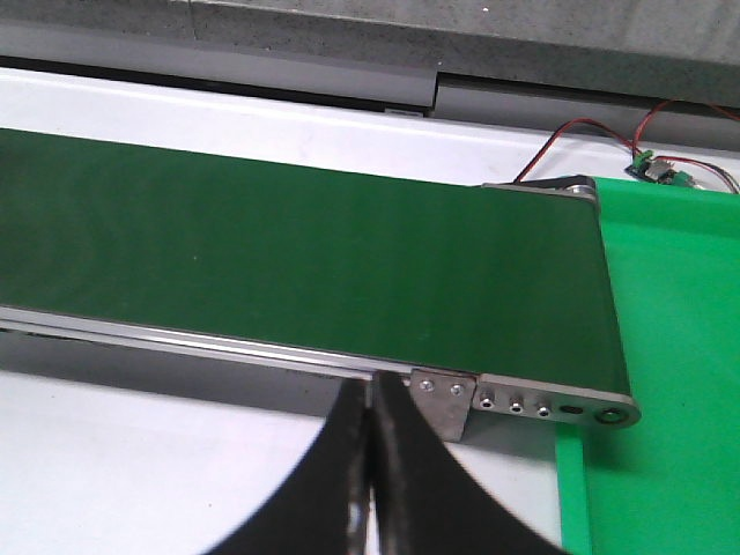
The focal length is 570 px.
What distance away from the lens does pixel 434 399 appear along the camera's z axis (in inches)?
11.92

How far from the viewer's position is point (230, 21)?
0.508m

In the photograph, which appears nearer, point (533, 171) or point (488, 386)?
point (488, 386)

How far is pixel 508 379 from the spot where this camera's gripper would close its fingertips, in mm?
185

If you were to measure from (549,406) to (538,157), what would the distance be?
0.901 ft

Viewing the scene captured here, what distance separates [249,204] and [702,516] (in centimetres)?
31.7

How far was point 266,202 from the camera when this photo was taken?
1.211 feet

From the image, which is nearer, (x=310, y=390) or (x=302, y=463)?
(x=302, y=463)

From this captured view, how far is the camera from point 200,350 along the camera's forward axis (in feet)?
0.996

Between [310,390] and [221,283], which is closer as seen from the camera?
[221,283]

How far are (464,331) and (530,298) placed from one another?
4.6 centimetres

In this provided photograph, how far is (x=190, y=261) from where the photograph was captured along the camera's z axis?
1.090ft

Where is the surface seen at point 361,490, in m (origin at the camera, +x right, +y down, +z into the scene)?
(-0.001, 0.031, 0.078)

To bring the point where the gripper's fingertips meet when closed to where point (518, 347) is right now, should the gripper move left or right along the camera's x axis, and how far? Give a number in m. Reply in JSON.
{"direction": "right", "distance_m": 0.077}

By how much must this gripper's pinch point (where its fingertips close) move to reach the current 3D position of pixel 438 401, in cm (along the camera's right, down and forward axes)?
(3.6, 4.2, 18.8)

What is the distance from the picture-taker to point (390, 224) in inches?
14.18

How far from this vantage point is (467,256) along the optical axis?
34.4 cm

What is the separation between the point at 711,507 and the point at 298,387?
241 mm

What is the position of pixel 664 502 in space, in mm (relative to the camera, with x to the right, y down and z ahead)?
(163, 131, 315)

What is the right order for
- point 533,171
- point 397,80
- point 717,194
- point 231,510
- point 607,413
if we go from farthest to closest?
point 397,80 > point 533,171 > point 717,194 > point 231,510 > point 607,413

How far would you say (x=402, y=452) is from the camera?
0.271 feet

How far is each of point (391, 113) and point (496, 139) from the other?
10.6cm

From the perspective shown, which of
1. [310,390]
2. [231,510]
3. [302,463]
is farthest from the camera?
[310,390]

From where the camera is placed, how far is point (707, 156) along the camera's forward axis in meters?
0.533

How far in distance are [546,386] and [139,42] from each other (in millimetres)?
488

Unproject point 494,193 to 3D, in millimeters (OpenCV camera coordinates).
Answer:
(86, -47, 383)

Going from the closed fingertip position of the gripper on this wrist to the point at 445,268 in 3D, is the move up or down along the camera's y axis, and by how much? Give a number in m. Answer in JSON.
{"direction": "up", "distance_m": 0.029}
